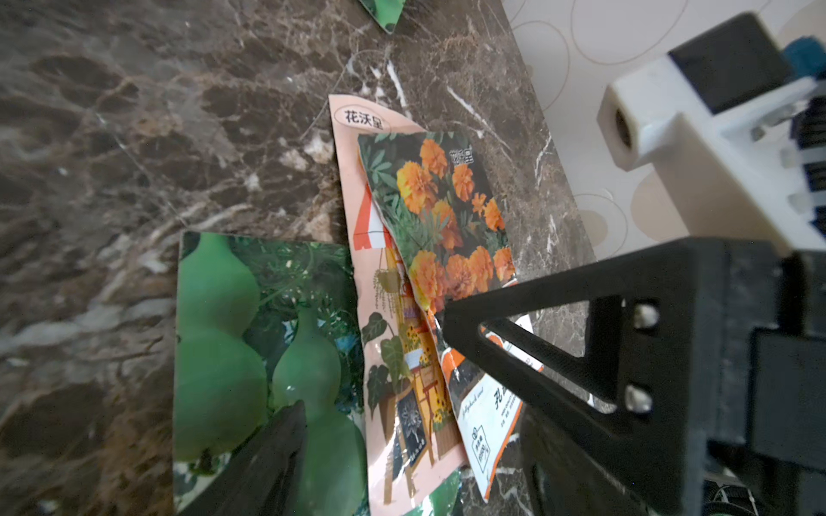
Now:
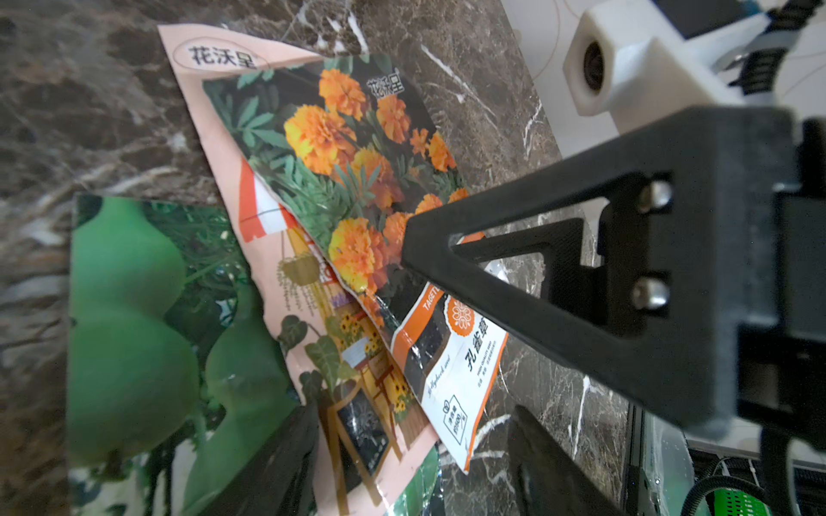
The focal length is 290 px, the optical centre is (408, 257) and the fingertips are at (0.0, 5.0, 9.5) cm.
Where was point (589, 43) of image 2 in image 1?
[616, 109]
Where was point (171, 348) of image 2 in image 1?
[246, 362]
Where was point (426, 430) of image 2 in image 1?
[455, 449]
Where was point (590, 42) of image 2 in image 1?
[616, 108]
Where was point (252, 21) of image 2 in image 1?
[310, 73]
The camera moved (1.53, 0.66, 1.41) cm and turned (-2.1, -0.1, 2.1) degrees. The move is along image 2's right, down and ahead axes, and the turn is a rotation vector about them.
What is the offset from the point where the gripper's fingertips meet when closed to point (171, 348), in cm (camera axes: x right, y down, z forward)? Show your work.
Match in image 1: (246, 362)
Lens distortion: small
With the camera's turn undone = (246, 362) rotated by (2.1, 0.1, -2.1) degrees = (252, 356)
Shift in x = 252 - 171 = 81 px
Pixels from centre = 252 - 408 = -156 px
Depth = (focal length * move right - pixels from centre * move ahead) / shift = (290 * 1.53 - (-156) * 1.41) / 81 = (443.7 - (-219.96)) / 81 = 663.66 / 81 = 8.2 cm
Right of the camera ≈ -6.8 cm
Down from the camera ≈ 2.4 cm
Offset = (right, down, depth) - fingertips = (-6.8, 2.4, 8.2) - (0.0, 5.0, 9.5) = (-6.8, -2.6, -1.3) cm
Between the fingers? no
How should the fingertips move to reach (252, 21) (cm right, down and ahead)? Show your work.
Match in image 1: (310, 73)
Lens distortion: small
With the camera's turn undone = (310, 73) rotated by (2.1, 0.1, -2.1) degrees = (301, 62)
Shift in x = 301 - 252 = 49 px
Pixels from centre = 301 - 408 = -107 px
Depth = (focal length * move right - pixels from centre * move ahead) / shift = (290 * 1.53 - (-107) * 1.41) / 49 = (443.7 - (-150.87)) / 49 = 594.57 / 49 = 12.1 cm
Right of the camera ≈ -6.6 cm
Down from the camera ≈ -9.3 cm
Offset = (right, down, depth) - fingertips = (-6.6, -9.3, 12.1) - (0.0, 5.0, 9.5) = (-6.6, -14.3, 2.6) cm
Between the fingers? no
